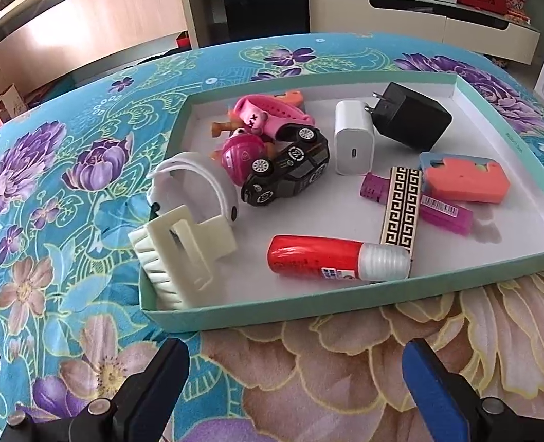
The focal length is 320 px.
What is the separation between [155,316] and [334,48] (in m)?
0.404

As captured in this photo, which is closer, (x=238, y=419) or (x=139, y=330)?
(x=238, y=419)

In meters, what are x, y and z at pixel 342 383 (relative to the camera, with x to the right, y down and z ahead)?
(0.035, 0.081, 0.140)

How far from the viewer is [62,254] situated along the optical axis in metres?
0.222

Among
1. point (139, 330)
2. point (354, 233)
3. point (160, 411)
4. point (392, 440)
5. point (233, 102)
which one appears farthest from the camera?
point (233, 102)

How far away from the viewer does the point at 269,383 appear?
0.146 meters

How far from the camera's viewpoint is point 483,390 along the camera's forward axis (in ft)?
0.395

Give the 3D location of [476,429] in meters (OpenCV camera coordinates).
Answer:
(0.050, 0.050, 0.053)

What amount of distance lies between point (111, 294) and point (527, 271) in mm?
276

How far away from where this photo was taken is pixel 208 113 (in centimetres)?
30.8

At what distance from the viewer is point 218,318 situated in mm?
155

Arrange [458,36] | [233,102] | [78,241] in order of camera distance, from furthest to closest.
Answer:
[458,36], [233,102], [78,241]

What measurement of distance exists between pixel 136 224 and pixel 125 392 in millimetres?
171

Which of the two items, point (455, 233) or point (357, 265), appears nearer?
point (357, 265)

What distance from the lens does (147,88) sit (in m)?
0.380

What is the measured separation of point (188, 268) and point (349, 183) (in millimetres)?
131

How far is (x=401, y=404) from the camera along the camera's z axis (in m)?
0.127

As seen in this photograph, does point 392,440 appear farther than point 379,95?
No

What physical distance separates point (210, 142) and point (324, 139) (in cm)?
11.4

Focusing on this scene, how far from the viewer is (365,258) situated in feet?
0.486

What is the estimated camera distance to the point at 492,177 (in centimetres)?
18.7

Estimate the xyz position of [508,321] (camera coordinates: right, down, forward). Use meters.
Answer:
(0.141, 0.056, 0.142)

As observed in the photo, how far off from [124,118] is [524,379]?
45.0 cm
